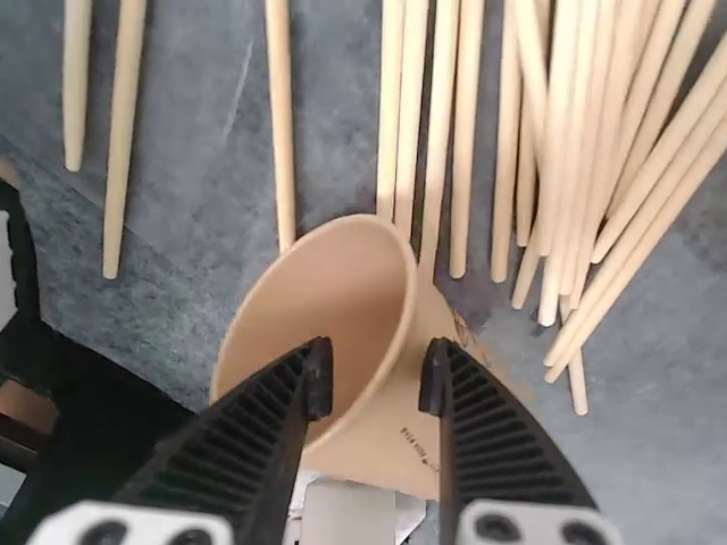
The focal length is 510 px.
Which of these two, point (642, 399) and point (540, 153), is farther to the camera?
point (642, 399)

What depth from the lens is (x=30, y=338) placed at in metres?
0.204

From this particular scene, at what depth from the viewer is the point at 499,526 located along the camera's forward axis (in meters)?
0.076

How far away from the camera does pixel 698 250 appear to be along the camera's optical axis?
0.177 metres

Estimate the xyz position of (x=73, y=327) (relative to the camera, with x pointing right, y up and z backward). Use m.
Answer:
(-0.117, -0.021, -0.200)

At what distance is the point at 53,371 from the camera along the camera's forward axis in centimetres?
21.6

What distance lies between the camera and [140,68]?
0.468 feet

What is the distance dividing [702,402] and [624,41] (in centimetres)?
17.3

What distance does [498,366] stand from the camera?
203 millimetres

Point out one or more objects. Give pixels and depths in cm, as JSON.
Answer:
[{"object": "loose paper cup", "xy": [328, 308], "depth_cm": 17.9}, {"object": "chopsticks", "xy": [465, 131], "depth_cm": 14.8}]

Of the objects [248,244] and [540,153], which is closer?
[540,153]

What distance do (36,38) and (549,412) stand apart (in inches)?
9.10

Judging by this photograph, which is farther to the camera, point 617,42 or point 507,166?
point 507,166

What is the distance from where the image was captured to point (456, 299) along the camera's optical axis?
7.52 inches

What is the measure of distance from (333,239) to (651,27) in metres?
0.103

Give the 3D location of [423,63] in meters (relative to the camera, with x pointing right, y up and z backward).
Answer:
(0.013, 0.057, -0.140)

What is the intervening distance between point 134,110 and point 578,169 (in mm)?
127

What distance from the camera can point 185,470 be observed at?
8.8 cm
